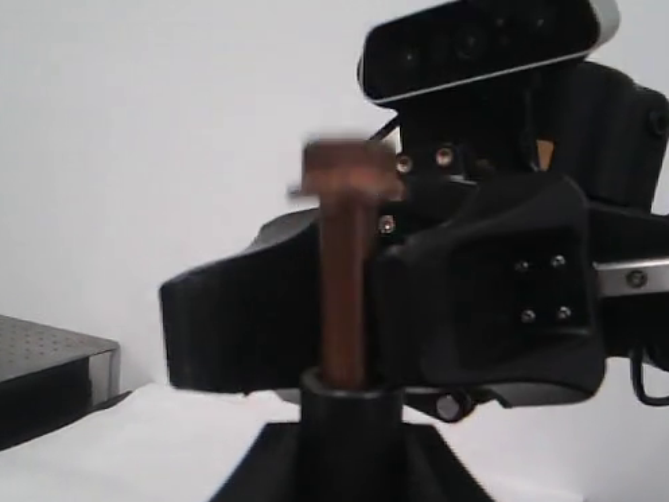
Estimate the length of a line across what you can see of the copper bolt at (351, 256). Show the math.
Actual size ≈ 3.8 cm
Edges: (351, 139), (351, 389)
Size in pixels = 389 - 139 = 250 px
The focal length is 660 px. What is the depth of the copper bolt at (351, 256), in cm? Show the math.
Depth = focal length * actual size / size in pixels = 660 * 3.8 / 250 = 10.0 cm
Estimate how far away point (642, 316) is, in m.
0.169
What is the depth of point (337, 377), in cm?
10.4
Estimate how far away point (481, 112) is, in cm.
19.2
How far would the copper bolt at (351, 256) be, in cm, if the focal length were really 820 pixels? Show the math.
Depth = focal length * actual size / size in pixels = 820 * 3.8 / 250 = 12.5 cm
